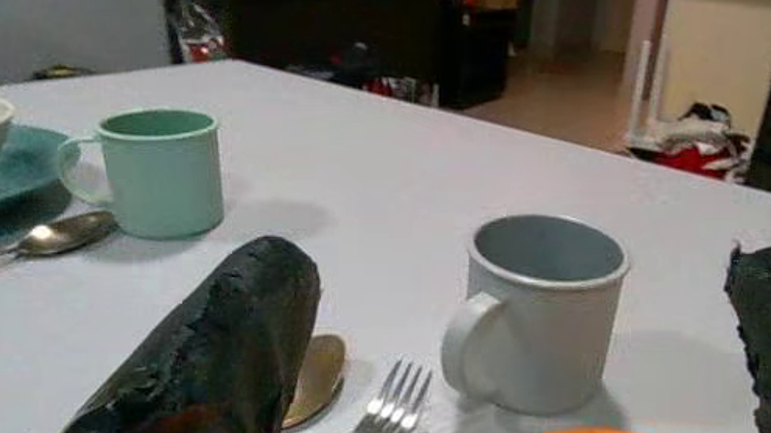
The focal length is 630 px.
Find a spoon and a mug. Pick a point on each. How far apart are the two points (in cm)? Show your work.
Spoon: pixel (320, 377), depth: about 32.2 cm
Mug: pixel (528, 337), depth: about 29.1 cm
Offset in the image plane: about 10.7 cm
Depth offset = 32.2 - 29.1 = 3.1 cm
Straight-line distance = sqrt(offset in the image plane^2 + depth offset^2) = sqrt(10.7^2 + 3.1^2) = 11.1 cm
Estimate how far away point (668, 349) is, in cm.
37.8
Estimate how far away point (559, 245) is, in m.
0.35
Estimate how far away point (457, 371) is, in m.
0.29
